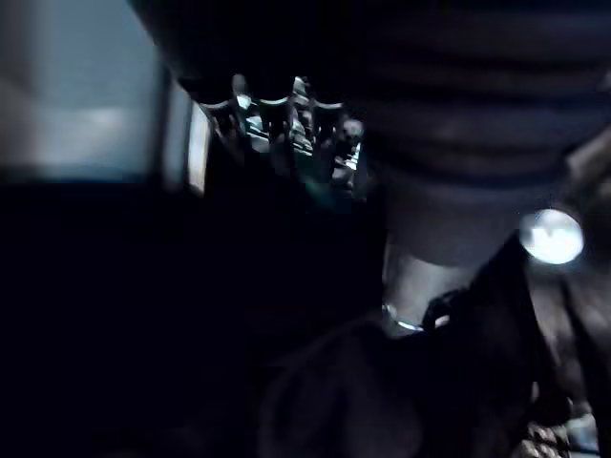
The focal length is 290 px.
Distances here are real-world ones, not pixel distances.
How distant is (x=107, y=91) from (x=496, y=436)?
17.1 cm

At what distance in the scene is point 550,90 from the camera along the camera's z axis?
3.4cm

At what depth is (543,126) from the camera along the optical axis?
0.128 ft

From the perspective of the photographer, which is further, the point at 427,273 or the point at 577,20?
the point at 427,273

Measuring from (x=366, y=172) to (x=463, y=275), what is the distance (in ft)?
0.131

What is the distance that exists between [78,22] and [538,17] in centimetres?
11.1

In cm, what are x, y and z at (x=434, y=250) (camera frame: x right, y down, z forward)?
(3.0, 0.3, 7.0)

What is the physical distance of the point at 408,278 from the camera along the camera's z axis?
0.079 meters

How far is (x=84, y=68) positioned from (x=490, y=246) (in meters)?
0.125

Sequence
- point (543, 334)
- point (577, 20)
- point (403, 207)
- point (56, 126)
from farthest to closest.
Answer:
1. point (543, 334)
2. point (56, 126)
3. point (403, 207)
4. point (577, 20)

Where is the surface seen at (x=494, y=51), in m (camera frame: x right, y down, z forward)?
(0.020, -0.020, 0.031)

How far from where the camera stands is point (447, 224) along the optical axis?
0.060 m

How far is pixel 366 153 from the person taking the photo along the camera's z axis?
55 millimetres

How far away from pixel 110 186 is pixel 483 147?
10.6 centimetres

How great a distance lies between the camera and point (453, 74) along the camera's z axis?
1.38 inches

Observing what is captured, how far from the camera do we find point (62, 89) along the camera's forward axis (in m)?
0.085

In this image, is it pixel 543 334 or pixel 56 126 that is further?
pixel 543 334

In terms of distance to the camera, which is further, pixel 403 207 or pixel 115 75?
pixel 115 75

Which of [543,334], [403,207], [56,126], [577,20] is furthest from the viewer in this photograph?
[543,334]

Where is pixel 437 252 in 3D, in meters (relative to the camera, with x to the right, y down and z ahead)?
(0.030, 0.004, 0.070)

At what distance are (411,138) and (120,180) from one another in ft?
0.312

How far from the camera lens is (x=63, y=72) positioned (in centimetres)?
8.5

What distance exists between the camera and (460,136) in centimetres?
4.2
